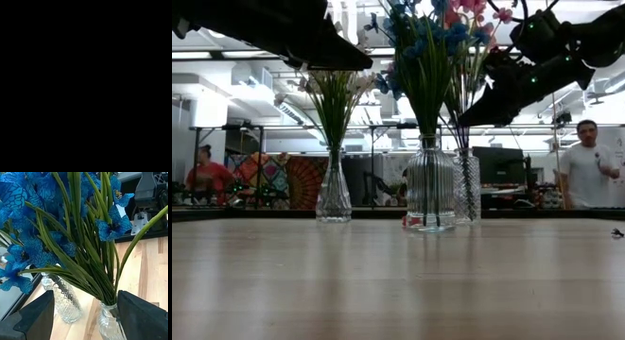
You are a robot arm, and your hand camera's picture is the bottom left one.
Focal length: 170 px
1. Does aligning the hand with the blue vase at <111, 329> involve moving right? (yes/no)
Yes.
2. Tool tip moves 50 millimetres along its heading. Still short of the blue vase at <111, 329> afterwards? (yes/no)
Yes.
